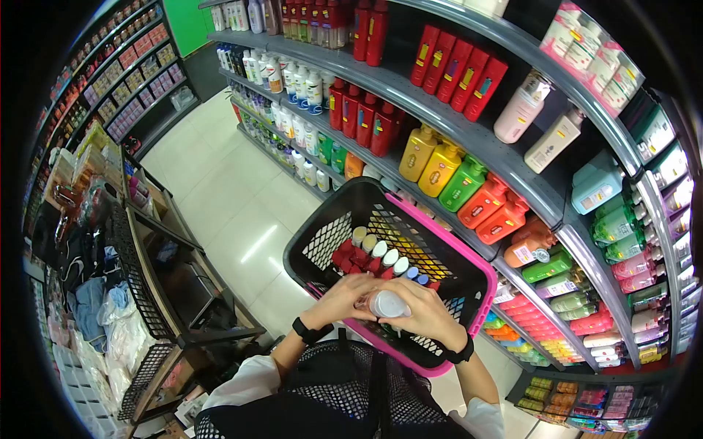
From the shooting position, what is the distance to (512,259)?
69.7 cm

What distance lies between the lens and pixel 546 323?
0.73m

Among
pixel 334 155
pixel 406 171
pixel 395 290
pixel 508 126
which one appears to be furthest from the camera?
pixel 334 155

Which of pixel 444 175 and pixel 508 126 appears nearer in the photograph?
pixel 508 126

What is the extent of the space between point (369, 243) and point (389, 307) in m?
0.50

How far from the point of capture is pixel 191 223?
176.4 centimetres

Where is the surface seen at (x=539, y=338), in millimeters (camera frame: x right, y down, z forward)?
(940, 600, 826)

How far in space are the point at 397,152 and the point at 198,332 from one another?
149.2 cm

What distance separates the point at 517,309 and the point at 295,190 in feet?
6.67

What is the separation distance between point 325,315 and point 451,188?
530 mm

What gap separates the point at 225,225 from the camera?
5.792 ft

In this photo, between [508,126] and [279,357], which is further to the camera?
[508,126]

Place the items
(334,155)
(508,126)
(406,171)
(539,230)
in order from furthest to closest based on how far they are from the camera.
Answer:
(334,155) > (406,171) > (539,230) > (508,126)

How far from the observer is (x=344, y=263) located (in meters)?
0.82

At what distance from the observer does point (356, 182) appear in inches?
24.58

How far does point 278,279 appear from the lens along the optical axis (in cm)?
143.8

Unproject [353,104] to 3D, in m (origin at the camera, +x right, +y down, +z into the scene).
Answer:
(-0.043, -0.421, 0.691)

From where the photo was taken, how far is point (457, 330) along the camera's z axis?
0.32 metres

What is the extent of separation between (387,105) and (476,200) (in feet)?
1.35

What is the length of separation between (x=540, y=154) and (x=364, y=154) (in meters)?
0.64

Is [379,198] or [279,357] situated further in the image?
[379,198]

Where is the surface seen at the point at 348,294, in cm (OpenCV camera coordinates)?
(-3.3, 13.4, 43.0)

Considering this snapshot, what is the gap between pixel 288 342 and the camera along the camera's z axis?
0.37m
